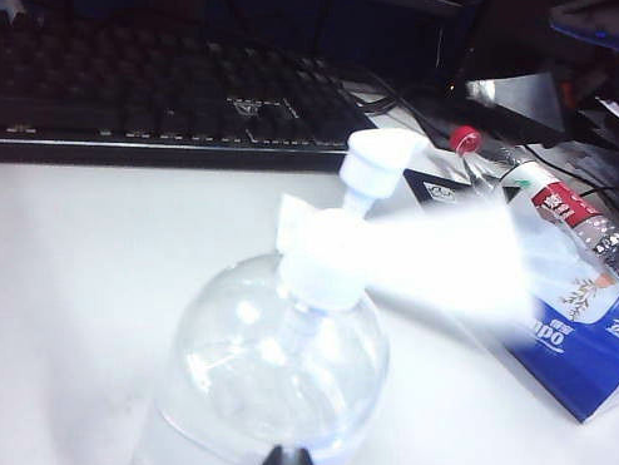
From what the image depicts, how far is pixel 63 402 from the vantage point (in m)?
0.253

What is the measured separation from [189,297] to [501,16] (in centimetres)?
50.1

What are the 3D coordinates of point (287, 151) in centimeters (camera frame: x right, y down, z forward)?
(-1.8, -6.7, 46.5)

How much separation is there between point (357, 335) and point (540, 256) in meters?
0.241

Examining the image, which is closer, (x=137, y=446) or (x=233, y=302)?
(x=233, y=302)

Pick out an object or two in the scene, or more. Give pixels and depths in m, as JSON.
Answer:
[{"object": "red-capped plastic bottle", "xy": [561, 202], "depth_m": 0.506}]

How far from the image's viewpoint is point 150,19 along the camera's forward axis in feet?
1.741

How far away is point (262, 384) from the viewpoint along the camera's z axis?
7.35 inches

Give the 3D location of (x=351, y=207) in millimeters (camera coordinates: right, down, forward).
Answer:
(13, -8, 180)

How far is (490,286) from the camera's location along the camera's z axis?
40.0cm

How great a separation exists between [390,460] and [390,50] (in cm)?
59.1

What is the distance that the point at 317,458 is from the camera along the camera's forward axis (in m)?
0.192

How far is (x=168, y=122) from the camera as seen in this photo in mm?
411

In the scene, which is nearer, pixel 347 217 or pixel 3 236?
pixel 347 217

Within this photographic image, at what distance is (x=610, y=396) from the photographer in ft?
1.131

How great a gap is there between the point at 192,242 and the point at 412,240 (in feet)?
0.622

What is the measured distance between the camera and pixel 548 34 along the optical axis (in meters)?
0.660

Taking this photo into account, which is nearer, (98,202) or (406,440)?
(406,440)
